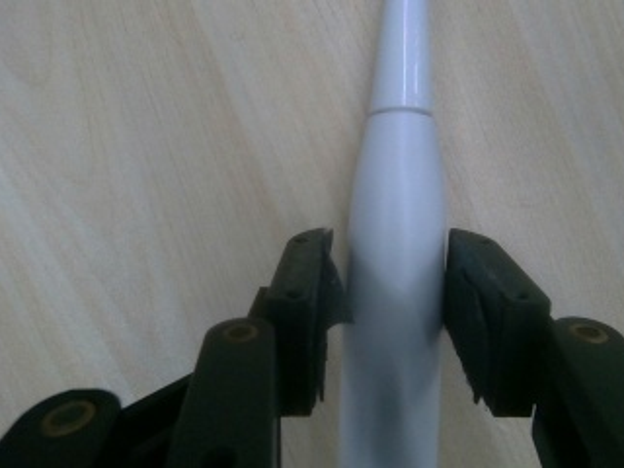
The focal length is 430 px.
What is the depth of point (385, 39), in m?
0.090
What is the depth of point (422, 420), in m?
0.092
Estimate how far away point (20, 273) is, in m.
0.121
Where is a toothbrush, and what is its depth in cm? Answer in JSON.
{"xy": [390, 377], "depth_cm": 9.1}
